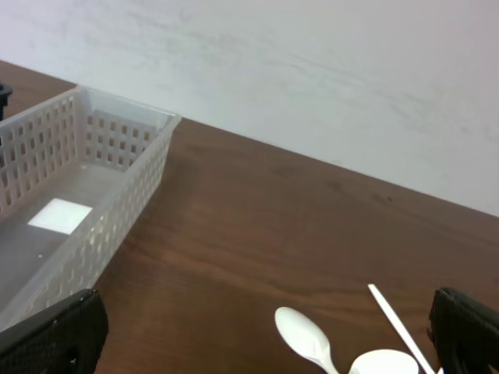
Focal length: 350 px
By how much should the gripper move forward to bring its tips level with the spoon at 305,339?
14.2 cm
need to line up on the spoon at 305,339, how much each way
Right by 3.7 cm; down by 16.5 cm
